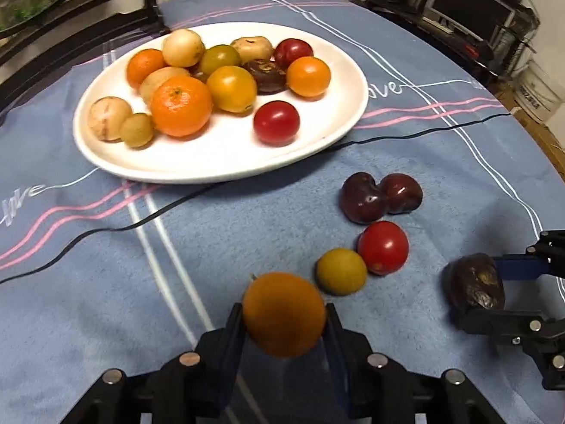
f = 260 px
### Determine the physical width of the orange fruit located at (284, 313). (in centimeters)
around 3.4 cm

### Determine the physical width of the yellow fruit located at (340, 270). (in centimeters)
around 2.8 cm

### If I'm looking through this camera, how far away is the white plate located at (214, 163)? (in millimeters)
around 169 mm

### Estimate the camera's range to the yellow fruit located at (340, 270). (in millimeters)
around 134 mm

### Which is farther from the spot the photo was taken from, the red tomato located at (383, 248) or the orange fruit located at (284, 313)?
the red tomato

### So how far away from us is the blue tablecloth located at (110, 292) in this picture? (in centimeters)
around 13.0 cm

